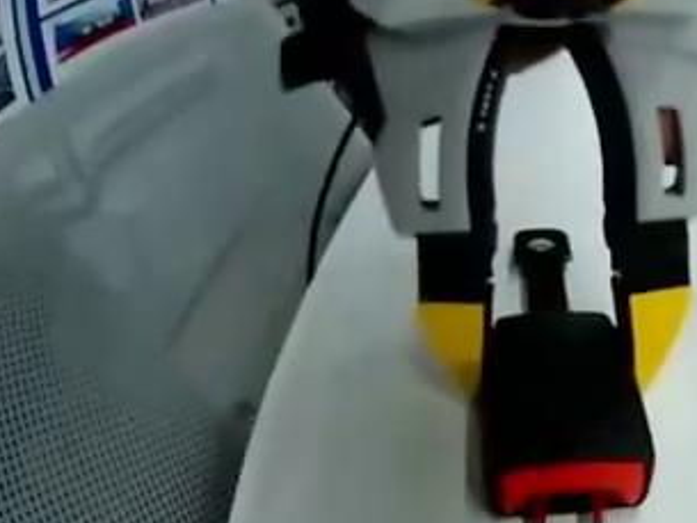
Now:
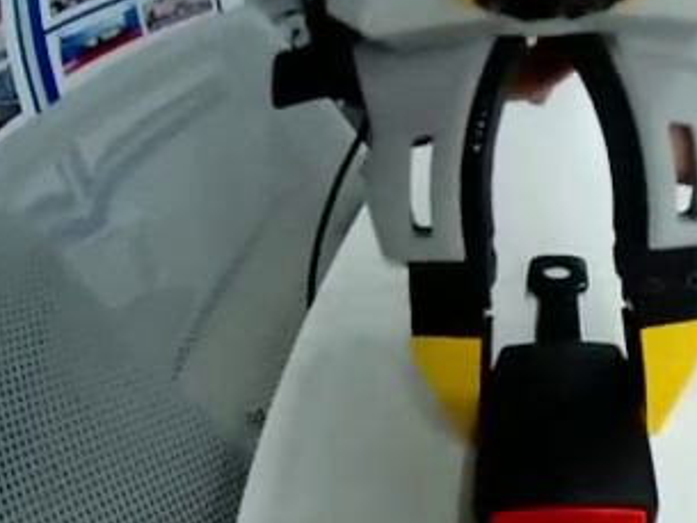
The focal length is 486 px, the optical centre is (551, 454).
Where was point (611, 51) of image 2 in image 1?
[604, 41]
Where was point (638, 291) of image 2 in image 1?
[627, 260]
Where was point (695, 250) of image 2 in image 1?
[680, 222]
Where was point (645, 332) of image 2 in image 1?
[633, 298]
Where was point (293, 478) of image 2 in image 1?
[295, 438]
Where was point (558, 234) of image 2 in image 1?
[543, 209]
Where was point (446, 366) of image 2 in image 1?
[451, 331]
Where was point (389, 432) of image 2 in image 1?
[388, 394]
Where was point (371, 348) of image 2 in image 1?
[370, 318]
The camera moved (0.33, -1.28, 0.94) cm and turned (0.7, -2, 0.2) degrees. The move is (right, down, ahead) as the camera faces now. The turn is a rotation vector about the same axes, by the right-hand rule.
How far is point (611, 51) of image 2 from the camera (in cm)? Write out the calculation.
Same point in image 1: (604, 41)
Lens distortion: too large to triangulate
Depth: about 8.4 cm
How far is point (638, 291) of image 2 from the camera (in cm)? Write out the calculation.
Same point in image 1: (627, 260)
Lens distortion: too large to triangulate
Depth: about 12.6 cm
